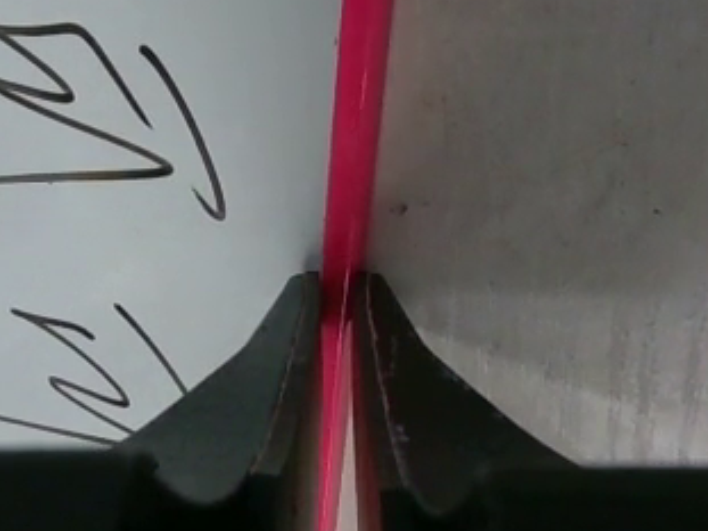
### depth from camera for the surface at (30, 26)
Measure in millimetres. Tell me briefly.
Roughly 147 millimeters from the viewpoint.

### depth of the surface at (627, 249)
Measure in millimetres. Tell me briefly.
Estimated at 127 millimeters.

### Please tell me the depth of the surface at (390, 249) as seen from the camera. Measure in millimetres. Tell me briefly.
Roughly 143 millimeters from the viewpoint.

### How much farther off is the surface at (69, 368) than the surface at (529, 3) in millimetres? Tell me briefly.
That's about 75 millimeters.

### How far away does the surface at (451, 112) sit from the point where this was shot in millimetres? Tell me briefly.
127 millimeters or so.

### What is the depth value of the surface at (465, 308) in millimetres? Tell me briefly.
Close to 144 millimeters.

